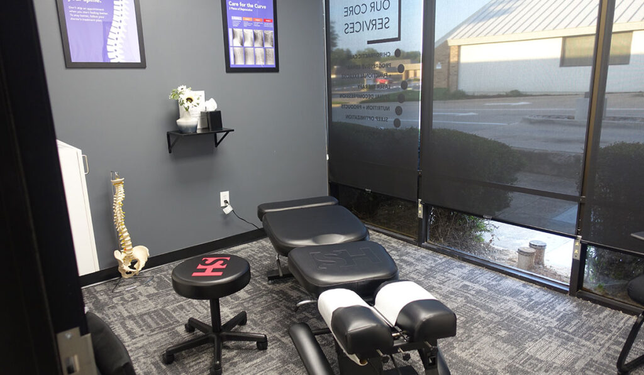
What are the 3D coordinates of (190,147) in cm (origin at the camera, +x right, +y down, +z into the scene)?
(-96, -29, 322)

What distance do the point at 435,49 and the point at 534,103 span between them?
0.81 meters

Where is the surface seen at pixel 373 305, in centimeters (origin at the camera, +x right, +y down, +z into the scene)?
(21, 49, 183)

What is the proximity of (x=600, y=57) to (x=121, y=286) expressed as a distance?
123 inches

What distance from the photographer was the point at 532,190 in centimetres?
270

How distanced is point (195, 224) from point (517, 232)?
91.1 inches

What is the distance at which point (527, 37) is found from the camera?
8.39ft

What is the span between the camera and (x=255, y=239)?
3699 mm

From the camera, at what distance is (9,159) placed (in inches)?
18.3

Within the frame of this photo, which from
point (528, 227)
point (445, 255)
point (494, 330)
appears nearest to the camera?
point (494, 330)

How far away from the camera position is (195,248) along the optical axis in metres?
3.36

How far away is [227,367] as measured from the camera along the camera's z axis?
2.05 m

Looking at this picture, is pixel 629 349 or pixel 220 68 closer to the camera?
pixel 629 349

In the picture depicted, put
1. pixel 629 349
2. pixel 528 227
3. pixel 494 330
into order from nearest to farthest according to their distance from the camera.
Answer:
pixel 629 349, pixel 494 330, pixel 528 227

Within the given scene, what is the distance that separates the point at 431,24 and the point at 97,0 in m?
2.15

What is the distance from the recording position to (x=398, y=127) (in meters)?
3.43

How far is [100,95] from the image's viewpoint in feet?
9.16

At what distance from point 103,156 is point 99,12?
0.88 meters

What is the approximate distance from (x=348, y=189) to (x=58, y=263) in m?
3.71

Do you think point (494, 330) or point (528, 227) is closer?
point (494, 330)

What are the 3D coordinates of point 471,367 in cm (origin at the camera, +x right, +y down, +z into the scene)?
(68, 82, 202)

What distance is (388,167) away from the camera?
3.58m

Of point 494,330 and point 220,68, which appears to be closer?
point 494,330
